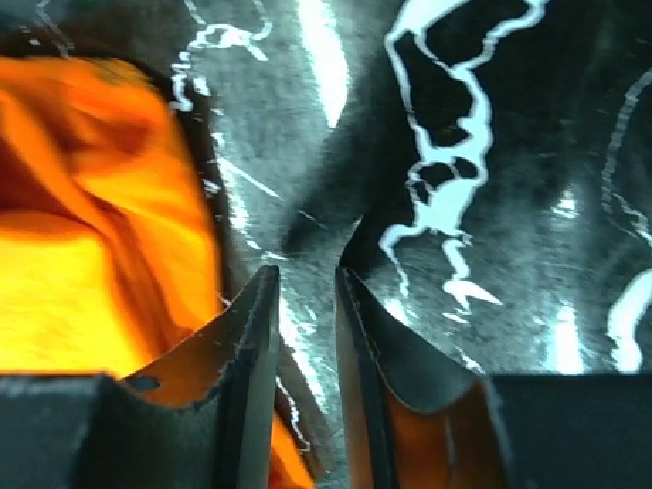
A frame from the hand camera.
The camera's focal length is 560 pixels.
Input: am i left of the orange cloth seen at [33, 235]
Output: No.
